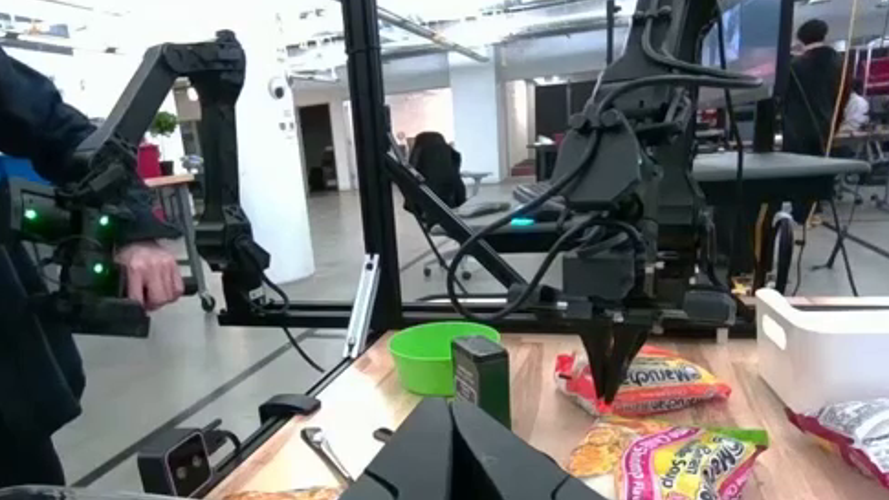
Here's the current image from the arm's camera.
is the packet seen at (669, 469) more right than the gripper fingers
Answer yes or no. Yes.
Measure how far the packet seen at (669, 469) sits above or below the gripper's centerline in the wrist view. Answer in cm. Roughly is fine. 16cm down.
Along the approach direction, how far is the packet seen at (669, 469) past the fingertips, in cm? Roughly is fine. 22cm.
